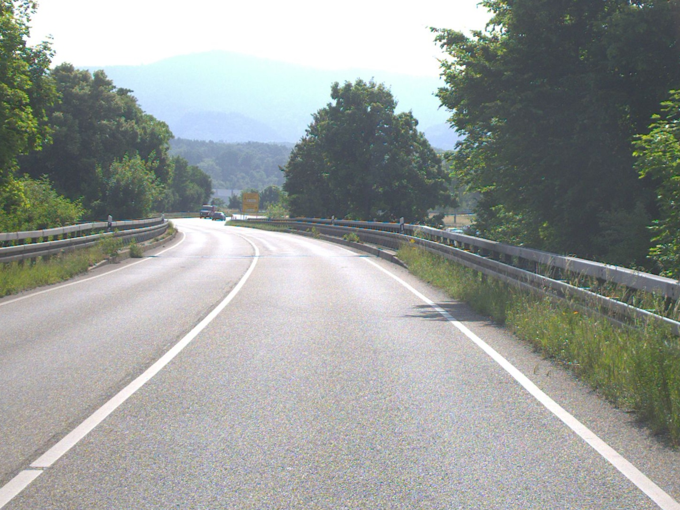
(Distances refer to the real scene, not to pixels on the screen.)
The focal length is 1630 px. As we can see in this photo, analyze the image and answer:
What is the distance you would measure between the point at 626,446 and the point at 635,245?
16.0 metres

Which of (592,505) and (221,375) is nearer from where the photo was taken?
(592,505)

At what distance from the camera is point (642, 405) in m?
12.7

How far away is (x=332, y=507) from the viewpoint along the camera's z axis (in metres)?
8.48

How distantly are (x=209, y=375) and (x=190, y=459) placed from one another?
4934 mm

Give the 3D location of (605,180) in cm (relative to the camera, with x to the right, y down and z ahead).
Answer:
(459, -127, 2804)

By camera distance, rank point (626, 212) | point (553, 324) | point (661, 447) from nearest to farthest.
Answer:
point (661, 447) < point (553, 324) < point (626, 212)

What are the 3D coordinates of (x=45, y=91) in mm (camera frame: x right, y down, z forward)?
(-6793, -3744, 37693)

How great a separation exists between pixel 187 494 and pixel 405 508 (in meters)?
1.23

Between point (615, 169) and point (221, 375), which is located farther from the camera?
point (615, 169)

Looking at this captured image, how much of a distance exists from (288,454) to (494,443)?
1.54 meters

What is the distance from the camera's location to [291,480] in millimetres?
9258

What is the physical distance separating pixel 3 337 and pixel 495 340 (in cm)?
589

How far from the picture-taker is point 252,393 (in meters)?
13.8

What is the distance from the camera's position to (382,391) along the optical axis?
46.0 ft

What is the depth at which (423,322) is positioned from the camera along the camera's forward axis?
22.9 m

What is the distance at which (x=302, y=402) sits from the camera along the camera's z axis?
13080 mm

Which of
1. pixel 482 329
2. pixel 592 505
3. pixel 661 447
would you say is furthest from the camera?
pixel 482 329

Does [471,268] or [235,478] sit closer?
[235,478]

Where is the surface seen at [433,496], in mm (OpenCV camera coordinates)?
(508, 1297, 8769)

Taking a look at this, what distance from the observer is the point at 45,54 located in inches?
1502

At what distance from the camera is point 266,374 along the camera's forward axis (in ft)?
50.3

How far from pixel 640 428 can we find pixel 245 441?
2963 millimetres
